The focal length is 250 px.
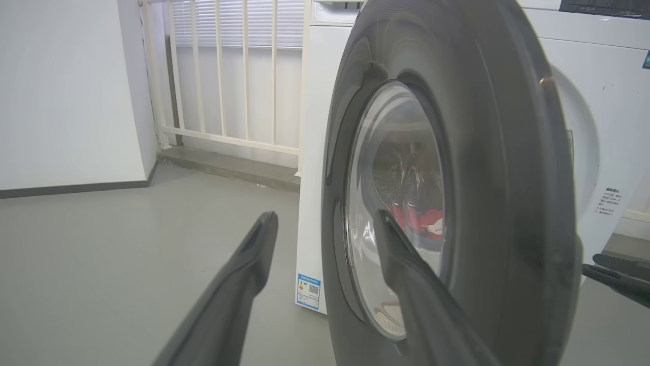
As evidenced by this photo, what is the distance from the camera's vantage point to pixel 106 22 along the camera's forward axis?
1.123 meters

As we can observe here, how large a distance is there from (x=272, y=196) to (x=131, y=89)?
965 millimetres

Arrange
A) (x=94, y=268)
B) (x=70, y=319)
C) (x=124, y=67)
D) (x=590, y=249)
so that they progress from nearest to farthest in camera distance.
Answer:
1. (x=590, y=249)
2. (x=70, y=319)
3. (x=94, y=268)
4. (x=124, y=67)

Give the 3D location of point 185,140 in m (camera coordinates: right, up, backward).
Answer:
(-1.029, 0.415, -1.793)

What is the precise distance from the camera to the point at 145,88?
4.959 feet

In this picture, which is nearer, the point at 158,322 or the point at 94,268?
the point at 158,322

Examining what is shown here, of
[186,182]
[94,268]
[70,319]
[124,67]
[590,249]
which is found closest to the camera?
[590,249]

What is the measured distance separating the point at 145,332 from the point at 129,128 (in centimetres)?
120.7

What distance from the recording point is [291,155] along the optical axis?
1635mm

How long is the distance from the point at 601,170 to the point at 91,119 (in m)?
1.958

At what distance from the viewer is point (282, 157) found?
5.405 ft

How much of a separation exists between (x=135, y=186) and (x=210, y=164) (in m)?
0.450

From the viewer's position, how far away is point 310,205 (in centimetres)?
60.1

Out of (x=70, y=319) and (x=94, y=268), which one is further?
(x=94, y=268)

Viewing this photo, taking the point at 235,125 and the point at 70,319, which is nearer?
the point at 70,319

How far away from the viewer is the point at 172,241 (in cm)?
101.9

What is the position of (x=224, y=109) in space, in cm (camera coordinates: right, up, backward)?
(-63.0, 54.5, -152.6)

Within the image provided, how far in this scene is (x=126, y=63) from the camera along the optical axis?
4.046 feet

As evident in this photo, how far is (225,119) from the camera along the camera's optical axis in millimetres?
1566

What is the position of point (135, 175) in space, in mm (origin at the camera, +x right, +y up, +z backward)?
(-1138, 133, -1454)

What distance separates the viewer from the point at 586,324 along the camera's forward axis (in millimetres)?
779

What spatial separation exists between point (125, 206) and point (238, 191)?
583 millimetres

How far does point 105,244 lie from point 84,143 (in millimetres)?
731
